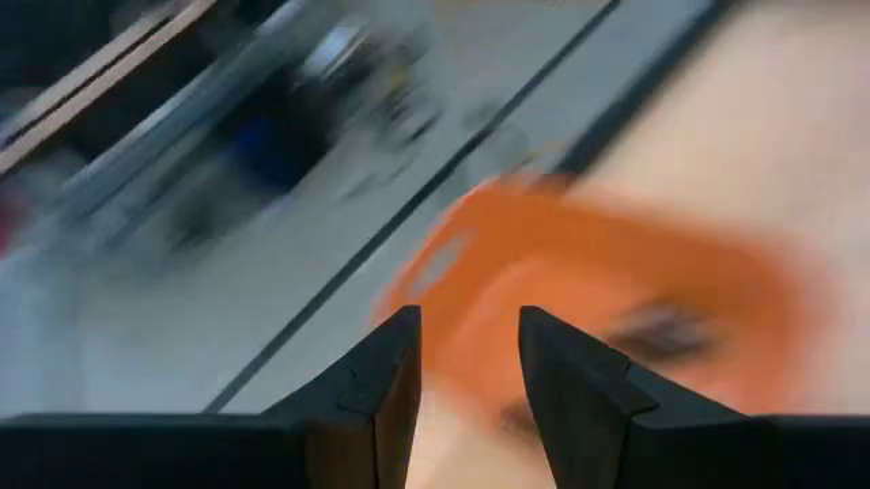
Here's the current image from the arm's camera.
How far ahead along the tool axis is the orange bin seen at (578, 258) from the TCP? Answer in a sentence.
Counting only the direction the gripper points, the orange bin seen at (578, 258) is ahead of the jaw tips by 7.6 inches.

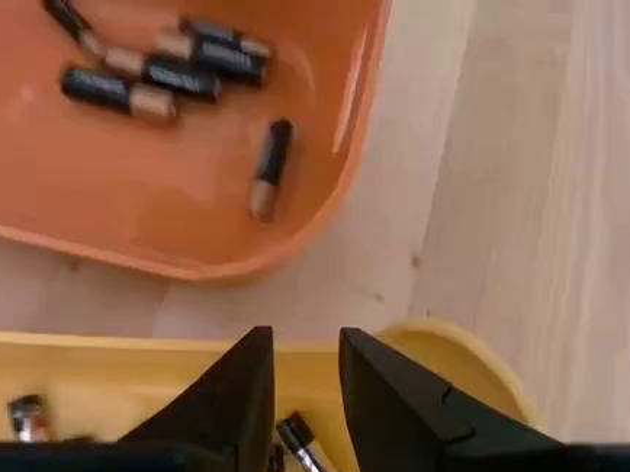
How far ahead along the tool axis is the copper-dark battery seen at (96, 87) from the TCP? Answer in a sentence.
Counting only the direction the gripper points, the copper-dark battery seen at (96, 87) is ahead of the jaw tips by 4.3 inches.

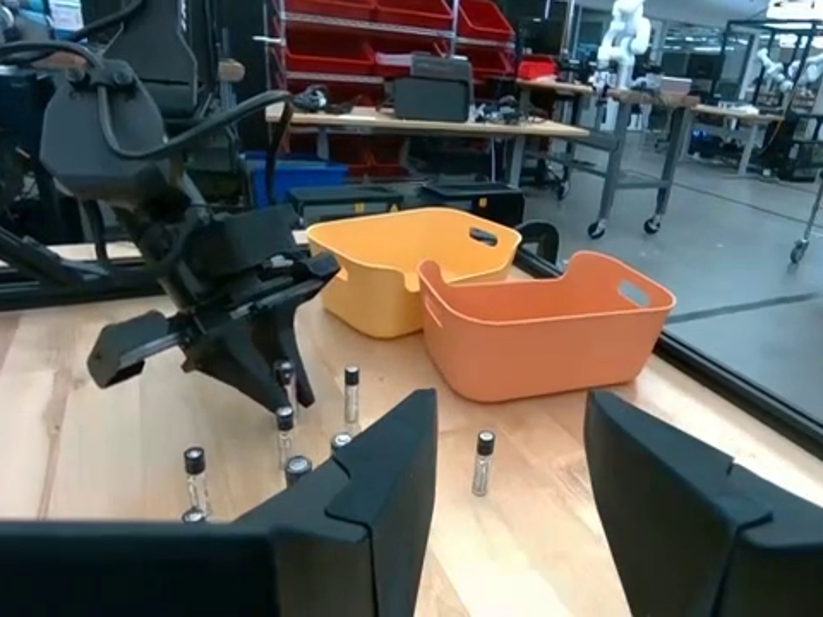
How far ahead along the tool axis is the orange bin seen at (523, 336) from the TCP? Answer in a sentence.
Counting only the direction the gripper points, the orange bin seen at (523, 336) is ahead of the jaw tips by 11.4 inches.

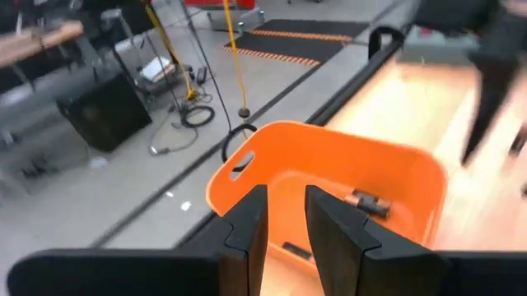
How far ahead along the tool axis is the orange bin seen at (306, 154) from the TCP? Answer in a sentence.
Counting only the direction the gripper points, the orange bin seen at (306, 154) is ahead of the jaw tips by 8.7 inches.

